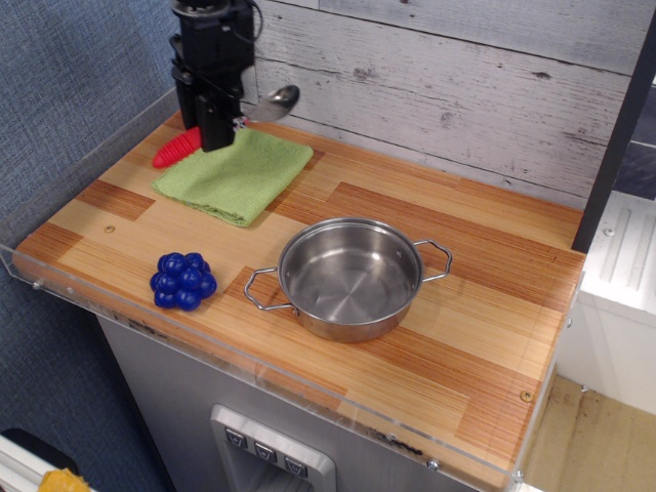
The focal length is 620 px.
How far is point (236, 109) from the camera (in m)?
0.437
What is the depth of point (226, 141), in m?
0.489
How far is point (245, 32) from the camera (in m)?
0.444
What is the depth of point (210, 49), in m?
0.436
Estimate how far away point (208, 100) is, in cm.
44.6
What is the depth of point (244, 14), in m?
0.435
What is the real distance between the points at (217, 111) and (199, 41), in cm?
5.1
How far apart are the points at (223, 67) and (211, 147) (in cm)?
6.1
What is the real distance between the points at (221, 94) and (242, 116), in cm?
2.4
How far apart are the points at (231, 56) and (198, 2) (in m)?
0.046
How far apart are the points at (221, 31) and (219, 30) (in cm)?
0.2
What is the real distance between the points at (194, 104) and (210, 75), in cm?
5.1
